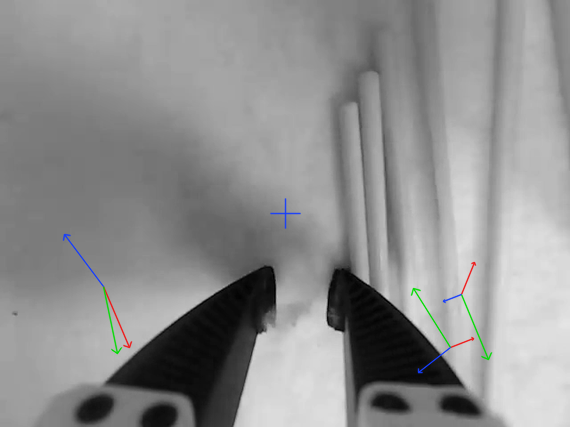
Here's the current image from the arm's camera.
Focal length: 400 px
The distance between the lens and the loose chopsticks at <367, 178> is 14 centimetres.
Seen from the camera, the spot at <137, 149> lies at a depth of 13 centimetres.
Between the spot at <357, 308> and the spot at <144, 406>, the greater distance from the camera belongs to the spot at <357, 308>.
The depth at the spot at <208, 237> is 14 centimetres.
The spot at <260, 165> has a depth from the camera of 14 centimetres.
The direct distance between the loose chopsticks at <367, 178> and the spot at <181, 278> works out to 8 centimetres.
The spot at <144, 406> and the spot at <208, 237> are 8 centimetres apart.
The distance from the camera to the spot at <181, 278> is 15 centimetres.
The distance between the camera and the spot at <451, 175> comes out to 14 centimetres.
